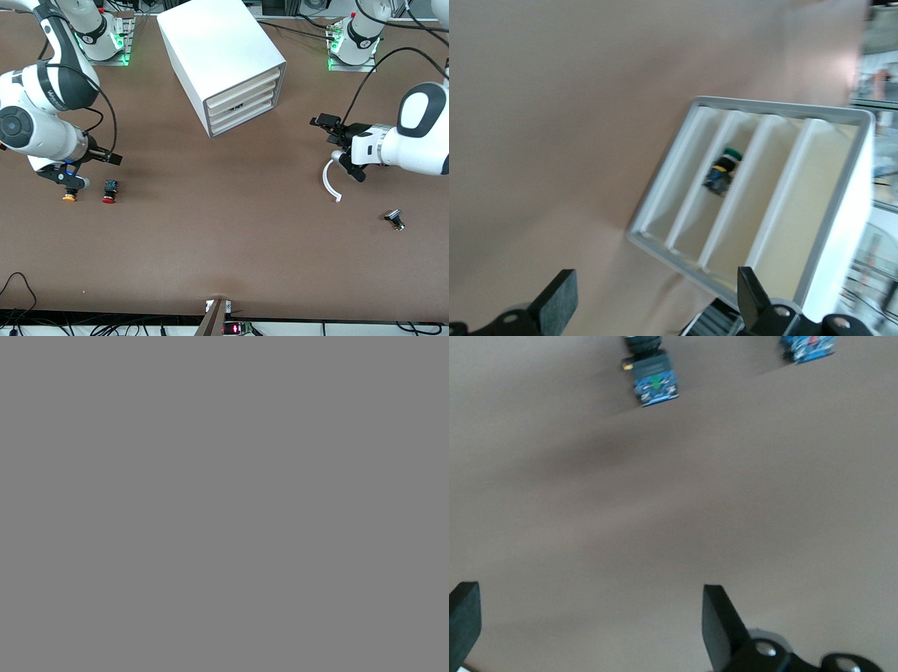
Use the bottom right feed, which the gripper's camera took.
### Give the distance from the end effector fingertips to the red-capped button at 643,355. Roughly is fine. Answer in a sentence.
It's 21 cm.

